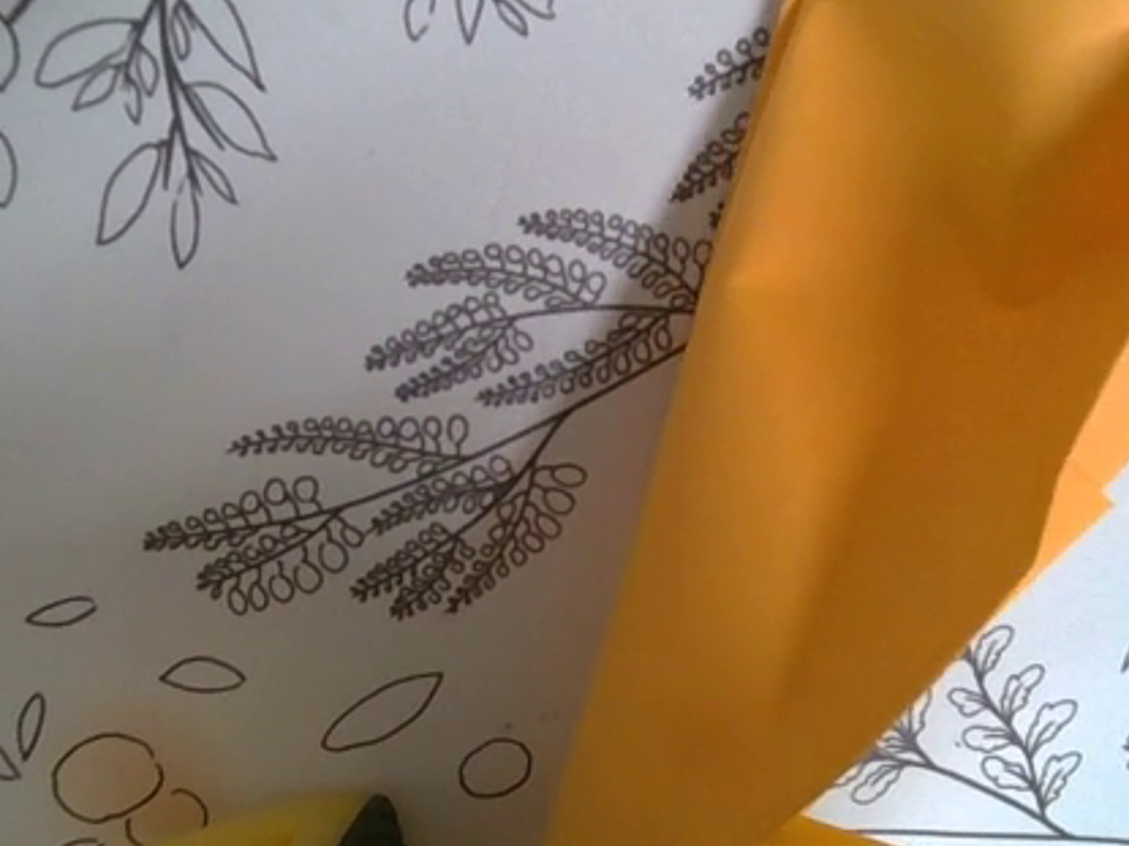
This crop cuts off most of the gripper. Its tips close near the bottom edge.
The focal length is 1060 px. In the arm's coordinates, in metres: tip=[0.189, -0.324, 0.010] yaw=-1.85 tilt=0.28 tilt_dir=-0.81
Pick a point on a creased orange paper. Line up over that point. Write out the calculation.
Creased orange paper: pixel (1013, 99)
Going straight down, the gripper lands at: (495, 827)
Gap right in the picture ≈ 0.034 m
Gap up in the picture ≈ 0.060 m
Picture right, in the arm's axes = (cos(yaw), sin(yaw)) = (cos(-1.85), sin(-1.85)) = (-0.276, -0.961)
Picture up, in the arm's axes = (-sin(yaw), cos(yaw)) = (0.961, -0.276)
Move = gap right × picture right + gap up × picture up = 0.034 × (-0.276, -0.961) + 0.060 × (0.961, -0.276) = (0.048, -0.049) m
Target = tip + move = (0.189, -0.324) + (0.048, -0.049) = (0.237, -0.373) m
Length of the move = √(0.048² + (-0.049)²) = 0.069 m
Already lined up (within 0.02 m)? 0.069 ≥ 0.02, so no
